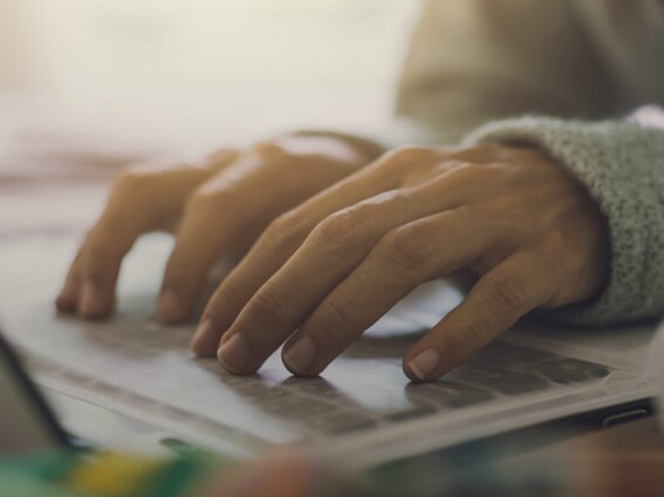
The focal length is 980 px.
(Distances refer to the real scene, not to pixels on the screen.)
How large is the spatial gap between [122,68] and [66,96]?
8.0 inches

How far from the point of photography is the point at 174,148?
1235mm

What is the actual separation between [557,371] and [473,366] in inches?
1.3

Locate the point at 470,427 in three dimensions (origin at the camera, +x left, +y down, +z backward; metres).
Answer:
(-0.04, 0.05, -0.30)

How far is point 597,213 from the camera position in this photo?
1.52ft

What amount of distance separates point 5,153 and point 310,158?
766 mm

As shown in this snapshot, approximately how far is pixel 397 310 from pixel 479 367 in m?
0.11

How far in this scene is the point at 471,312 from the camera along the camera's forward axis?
1.25 feet

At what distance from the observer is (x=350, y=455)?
27cm

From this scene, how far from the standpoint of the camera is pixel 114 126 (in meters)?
1.51

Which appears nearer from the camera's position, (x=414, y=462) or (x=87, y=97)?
(x=414, y=462)

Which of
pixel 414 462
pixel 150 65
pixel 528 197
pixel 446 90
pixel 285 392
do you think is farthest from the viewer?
pixel 150 65

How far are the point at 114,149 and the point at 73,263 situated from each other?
2.31 feet

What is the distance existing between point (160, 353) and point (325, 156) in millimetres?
177

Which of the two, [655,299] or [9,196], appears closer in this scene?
[655,299]

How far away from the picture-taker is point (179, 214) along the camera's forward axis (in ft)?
1.90

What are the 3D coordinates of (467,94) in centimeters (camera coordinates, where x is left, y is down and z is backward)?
(-12, -13, -84)

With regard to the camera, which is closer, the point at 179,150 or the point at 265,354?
the point at 265,354

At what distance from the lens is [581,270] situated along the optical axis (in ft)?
1.44

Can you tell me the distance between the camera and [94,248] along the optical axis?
0.54 meters

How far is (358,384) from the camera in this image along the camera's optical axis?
36 cm

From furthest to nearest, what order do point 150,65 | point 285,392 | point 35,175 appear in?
1. point 150,65
2. point 35,175
3. point 285,392

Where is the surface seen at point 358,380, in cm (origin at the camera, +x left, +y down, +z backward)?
(-1, 5, -37)
